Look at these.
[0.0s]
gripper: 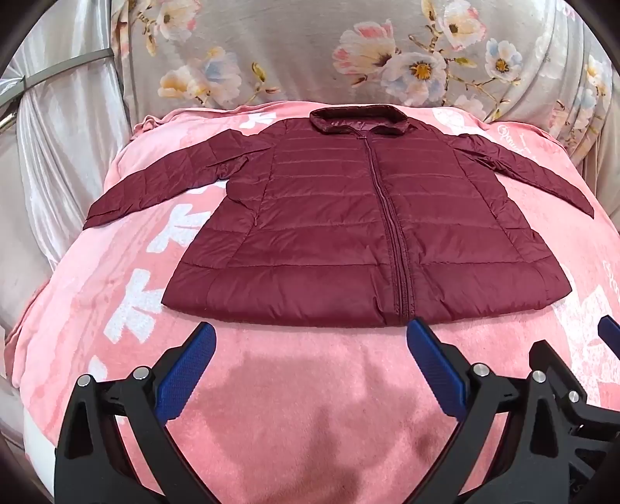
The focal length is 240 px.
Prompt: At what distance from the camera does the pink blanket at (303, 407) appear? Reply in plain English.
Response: 16.4 cm, roughly.

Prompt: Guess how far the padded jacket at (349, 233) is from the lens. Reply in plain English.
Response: Looks like 25.9 cm.

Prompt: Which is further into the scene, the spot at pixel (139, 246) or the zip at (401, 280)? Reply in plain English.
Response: Farther: the spot at pixel (139, 246)

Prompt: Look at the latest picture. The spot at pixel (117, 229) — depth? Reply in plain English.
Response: Approximately 35.9 cm.

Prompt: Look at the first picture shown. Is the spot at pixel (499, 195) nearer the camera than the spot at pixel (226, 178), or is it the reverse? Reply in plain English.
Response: The spot at pixel (499, 195), I think.

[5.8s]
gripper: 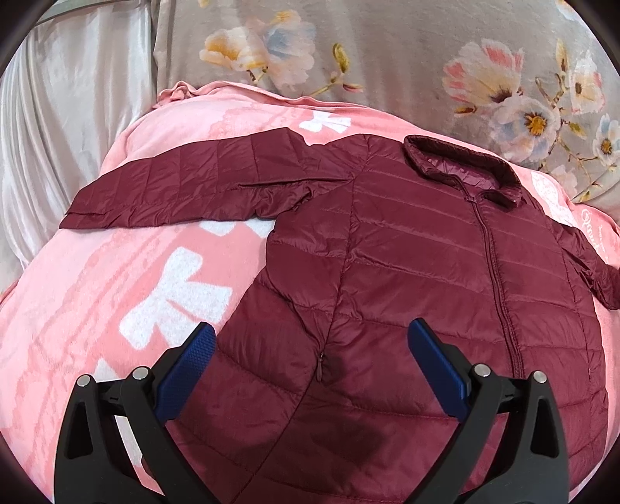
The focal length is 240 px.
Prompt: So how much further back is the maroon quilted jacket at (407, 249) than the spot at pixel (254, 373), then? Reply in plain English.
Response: It's 8.0 cm farther away.

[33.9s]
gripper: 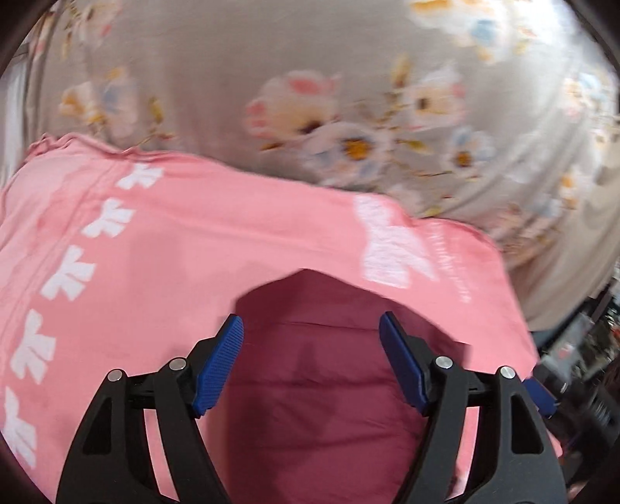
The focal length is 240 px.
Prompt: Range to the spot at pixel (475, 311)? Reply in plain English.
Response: Depth: 47.5 cm.

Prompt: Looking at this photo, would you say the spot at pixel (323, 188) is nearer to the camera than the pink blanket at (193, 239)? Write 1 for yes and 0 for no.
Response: 0

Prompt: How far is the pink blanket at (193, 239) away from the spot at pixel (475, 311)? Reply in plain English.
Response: About 65.2 cm, straight-line.

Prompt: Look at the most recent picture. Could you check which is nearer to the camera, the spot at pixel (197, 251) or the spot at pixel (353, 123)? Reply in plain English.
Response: Should be the spot at pixel (197, 251).

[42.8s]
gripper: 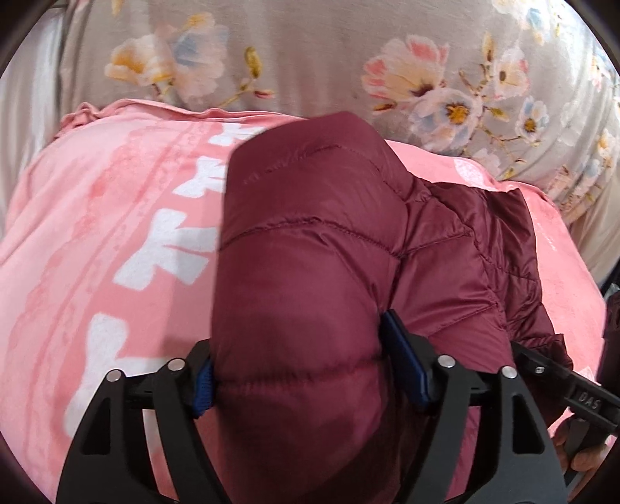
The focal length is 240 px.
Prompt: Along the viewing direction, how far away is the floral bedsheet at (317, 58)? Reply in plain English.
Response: Roughly 34.3 cm from the viewpoint.

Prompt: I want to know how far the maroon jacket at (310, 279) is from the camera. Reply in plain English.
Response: 9.3 cm from the camera.

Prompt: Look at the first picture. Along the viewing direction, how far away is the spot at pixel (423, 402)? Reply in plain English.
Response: It's roughly 15.2 cm from the lens.

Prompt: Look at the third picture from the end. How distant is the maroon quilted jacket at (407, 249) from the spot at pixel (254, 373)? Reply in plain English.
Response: Close to 17.7 cm.

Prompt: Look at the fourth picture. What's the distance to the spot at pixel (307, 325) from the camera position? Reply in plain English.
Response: The spot at pixel (307, 325) sits about 8.3 cm away.

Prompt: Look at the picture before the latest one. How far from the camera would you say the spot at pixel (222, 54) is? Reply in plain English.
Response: Somewhere near 30.5 cm.

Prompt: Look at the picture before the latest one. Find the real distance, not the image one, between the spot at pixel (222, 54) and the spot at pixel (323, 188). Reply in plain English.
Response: About 39.2 cm apart.

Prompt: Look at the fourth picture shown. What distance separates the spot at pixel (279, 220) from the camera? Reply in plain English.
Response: 10.7 cm.

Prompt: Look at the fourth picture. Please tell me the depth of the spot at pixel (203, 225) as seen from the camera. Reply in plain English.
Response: 24.3 cm.

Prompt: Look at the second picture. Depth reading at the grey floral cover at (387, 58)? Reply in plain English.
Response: Estimated at 34.3 cm.

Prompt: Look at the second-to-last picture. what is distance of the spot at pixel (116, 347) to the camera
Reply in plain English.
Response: Close to 21.9 cm.

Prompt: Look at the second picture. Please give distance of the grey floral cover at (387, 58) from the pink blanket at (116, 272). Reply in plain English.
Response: I'd say 57.2 cm.

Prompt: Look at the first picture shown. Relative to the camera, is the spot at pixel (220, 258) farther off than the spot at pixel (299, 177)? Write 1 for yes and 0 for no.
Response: 0

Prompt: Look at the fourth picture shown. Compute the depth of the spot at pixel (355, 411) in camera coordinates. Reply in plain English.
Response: Around 7.3 cm.

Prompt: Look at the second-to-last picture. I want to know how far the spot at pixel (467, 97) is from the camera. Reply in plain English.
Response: I'd say 36.9 cm.

